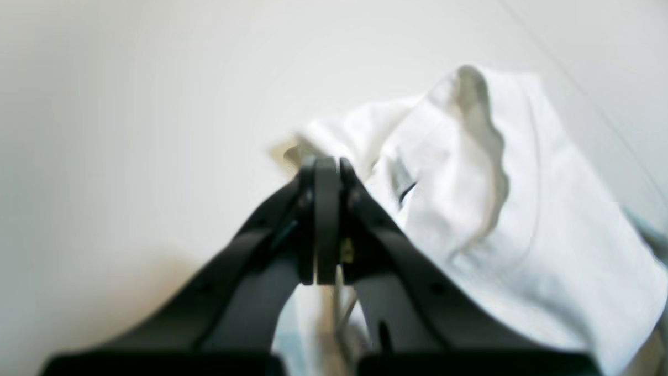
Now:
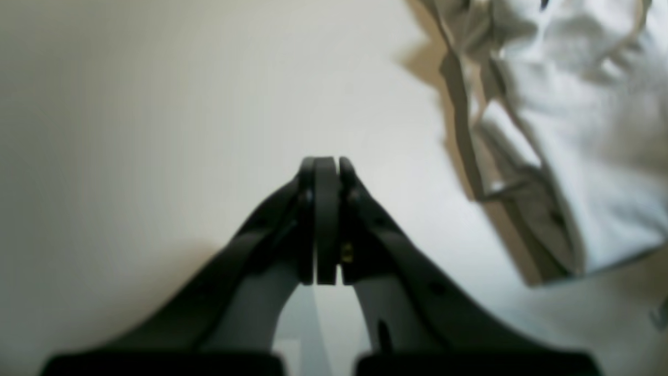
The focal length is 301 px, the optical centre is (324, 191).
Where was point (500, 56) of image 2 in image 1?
hidden
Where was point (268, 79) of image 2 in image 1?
[98, 284]
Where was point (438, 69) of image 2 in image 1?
hidden
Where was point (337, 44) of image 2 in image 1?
[184, 226]
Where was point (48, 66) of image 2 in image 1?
out of view
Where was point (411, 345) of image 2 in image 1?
on the gripper
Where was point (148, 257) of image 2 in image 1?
out of view
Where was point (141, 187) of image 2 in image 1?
out of view
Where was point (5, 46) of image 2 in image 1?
out of view
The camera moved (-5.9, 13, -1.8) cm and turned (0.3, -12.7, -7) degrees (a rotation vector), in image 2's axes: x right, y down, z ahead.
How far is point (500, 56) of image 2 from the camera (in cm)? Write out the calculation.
Same point in image 1: hidden, so can't triangulate
Depth by eye ≈ 20.7 cm
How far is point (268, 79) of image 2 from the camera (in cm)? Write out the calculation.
Same point in image 1: (98, 284)
Lens distortion: small
Corrected for the turn = (98, 284) rotated by (-0.3, 12.7, 7) degrees = (180, 253)
Shift in y = 253 − 79 = 174 px
Pixels from centre = 253 − 191 = 62 px
Depth = (focal length × move down − pixels from centre × move ahead) / shift = (301 × 13 − 62 × (-1.8)) / 174 = (3913 − (-111.6)) / 174 = 4024.6 / 174 = 23.1 cm
